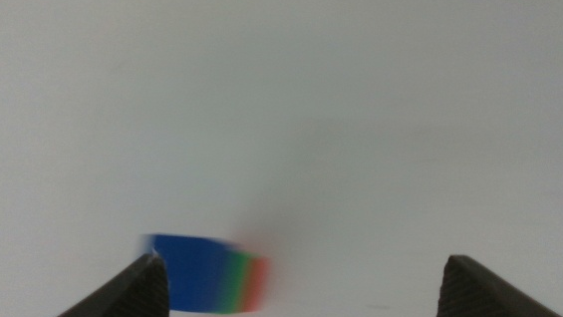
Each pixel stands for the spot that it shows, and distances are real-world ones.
The spot at pixel column 496, row 251 lies at a distance from the spot at pixel column 151, row 293 of about three hundred seventy-six millimetres.
Measured from the camera, the spot at pixel column 465, row 314 is one hundred three millimetres away.
The camera depth at the spot at pixel column 555, row 245 is three hundred ninety-seven millimetres.
Measured from the camera, the spot at pixel column 151, row 293 is one hundred five millimetres away.
The segment joining the spot at pixel column 235, row 203 and the spot at pixel column 465, row 314 has a length of three hundred seventy-one millimetres.
In camera coordinates, the spot at pixel column 39, row 126 has a depth of five hundred thirty-four millimetres.
As the crow flies, the spot at pixel column 555, row 245 to the spot at pixel column 39, row 126 is five hundred fifty-six millimetres.
The spot at pixel column 496, row 251 sits four hundred four millimetres from the camera.
